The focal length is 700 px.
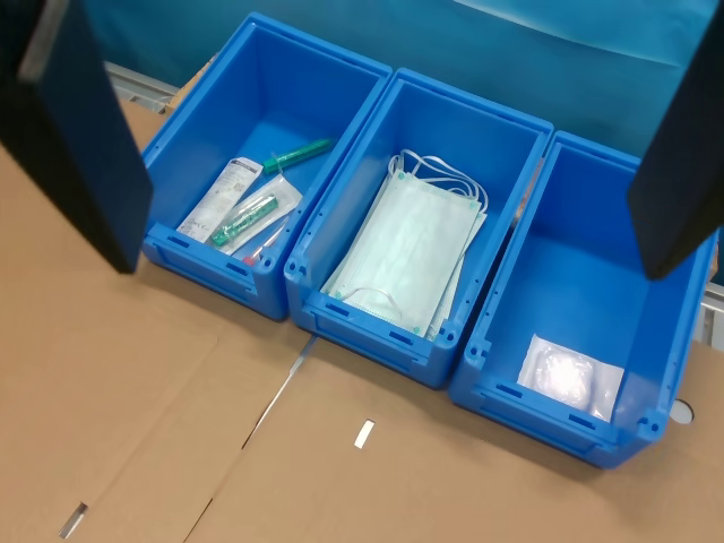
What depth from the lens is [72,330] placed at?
622 millimetres

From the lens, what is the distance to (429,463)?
1.907 ft

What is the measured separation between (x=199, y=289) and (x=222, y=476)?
18.5 cm

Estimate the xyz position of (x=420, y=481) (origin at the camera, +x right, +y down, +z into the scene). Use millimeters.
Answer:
(45, 172, 571)

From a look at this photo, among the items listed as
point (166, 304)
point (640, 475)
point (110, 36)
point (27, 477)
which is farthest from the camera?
point (110, 36)

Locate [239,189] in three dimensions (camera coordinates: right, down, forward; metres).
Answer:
(-0.126, -0.081, 0.702)

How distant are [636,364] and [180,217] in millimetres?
438

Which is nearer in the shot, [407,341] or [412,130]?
[407,341]

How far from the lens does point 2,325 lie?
617 millimetres

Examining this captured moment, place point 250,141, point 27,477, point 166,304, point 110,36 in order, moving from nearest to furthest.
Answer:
1. point 27,477
2. point 166,304
3. point 250,141
4. point 110,36

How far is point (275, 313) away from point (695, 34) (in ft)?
1.558

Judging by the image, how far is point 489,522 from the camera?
557 millimetres

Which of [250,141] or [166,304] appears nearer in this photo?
[166,304]

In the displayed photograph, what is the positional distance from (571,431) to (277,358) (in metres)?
0.256

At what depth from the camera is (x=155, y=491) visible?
54.4cm

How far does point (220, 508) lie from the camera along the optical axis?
541 mm

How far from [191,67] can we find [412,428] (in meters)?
0.592

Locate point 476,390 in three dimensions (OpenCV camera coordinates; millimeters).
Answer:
(90, 97, 563)

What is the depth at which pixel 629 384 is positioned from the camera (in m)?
0.601

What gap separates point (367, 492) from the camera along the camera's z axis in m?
0.560

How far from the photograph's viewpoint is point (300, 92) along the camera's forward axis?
729 mm

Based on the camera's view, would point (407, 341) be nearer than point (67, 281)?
Yes

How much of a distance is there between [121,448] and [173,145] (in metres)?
0.259
